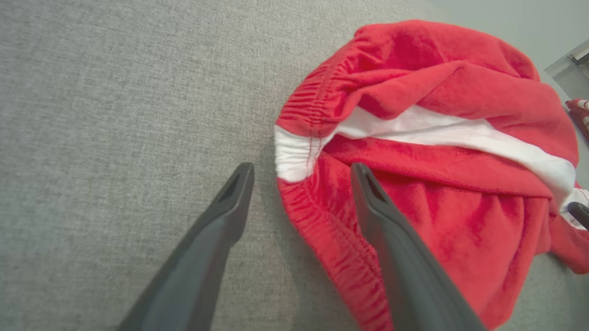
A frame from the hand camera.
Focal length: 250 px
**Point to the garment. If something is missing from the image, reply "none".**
424,135

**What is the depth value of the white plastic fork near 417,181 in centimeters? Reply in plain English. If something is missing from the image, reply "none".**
none

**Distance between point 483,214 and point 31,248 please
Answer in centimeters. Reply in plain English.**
Taking depth into account, point 483,214 and point 31,248 are 19.5 cm apart.

